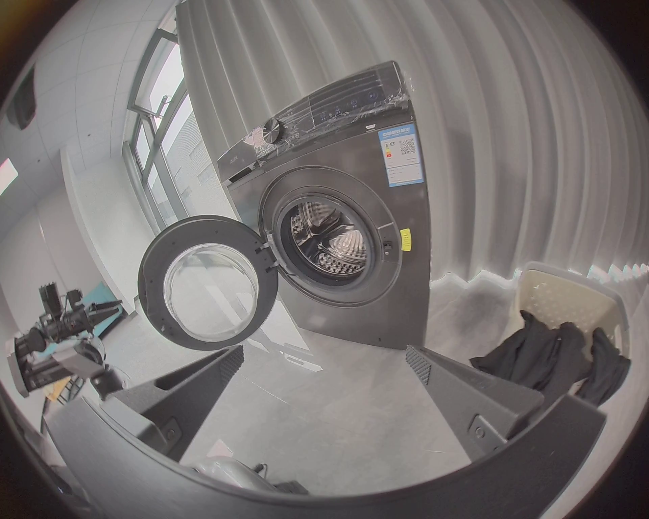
### The spot at 203,196 is how far from the camera in centimetres?
161.7 cm.

### Work out how far the spot at 203,196 is from the spot at 381,219. I need it in centimetres.
199.0 cm.

### Say whether the spot at 381,219 is located less than 22 cm from the camera that shot this.
No.

### camera to the spot at 269,346 distance pls
I need it in centimetres.
83.1 cm.

### I'd like the distance from the camera to the spot at 363,324. I need it in centimetres.
60.8 cm.

### Tell me the distance from the viewpoint to the spot at 208,186. I need it in centimetres.
147.1 cm.

### By what amount is the spot at 268,248 deeper than the spot at 328,113 in centimetres?
29.2 cm.

### Compute the norm of the vector from the spot at 269,346 to the spot at 363,324. I need it in centimetres.
52.6 cm.

